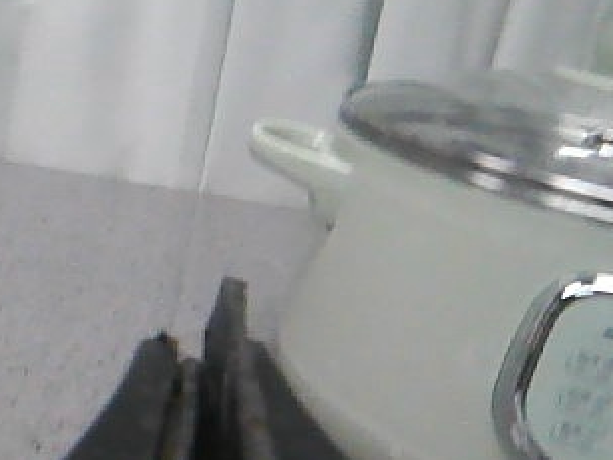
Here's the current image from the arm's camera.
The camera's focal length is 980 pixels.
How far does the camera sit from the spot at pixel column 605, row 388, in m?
It's roughly 0.324 metres from the lens.

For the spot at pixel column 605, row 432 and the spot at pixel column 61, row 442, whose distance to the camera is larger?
The spot at pixel column 61, row 442.

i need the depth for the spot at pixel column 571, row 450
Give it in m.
It's roughly 0.329 metres from the lens.

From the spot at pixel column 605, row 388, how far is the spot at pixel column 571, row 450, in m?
Around 0.023 metres.

